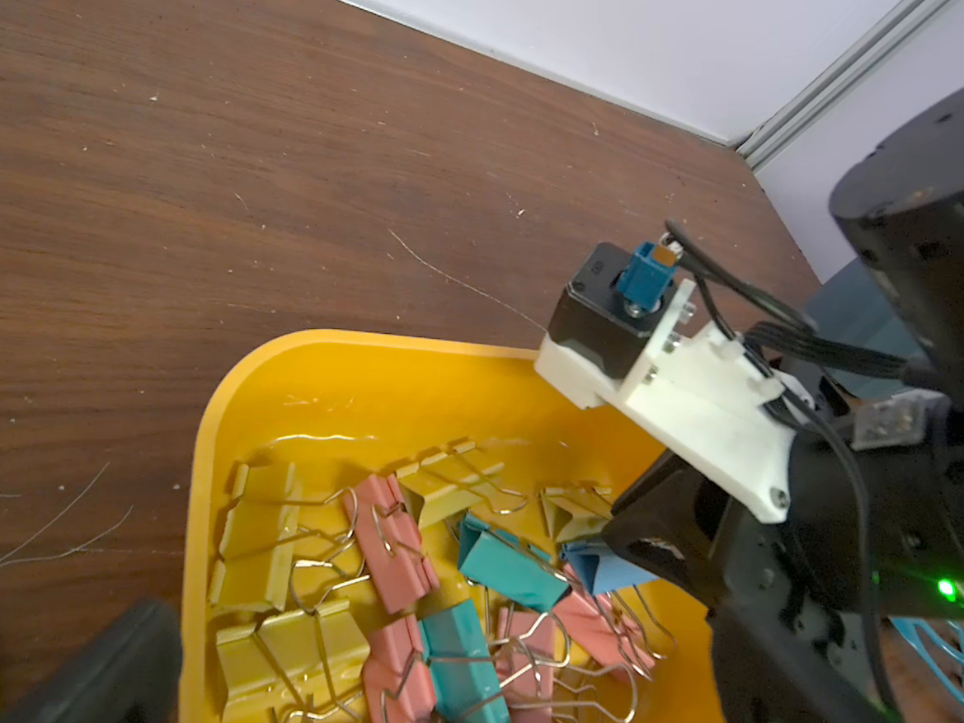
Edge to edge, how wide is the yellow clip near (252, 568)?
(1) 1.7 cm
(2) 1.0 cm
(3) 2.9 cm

3

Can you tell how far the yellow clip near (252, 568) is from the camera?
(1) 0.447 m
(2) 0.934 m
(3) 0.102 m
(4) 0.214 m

4

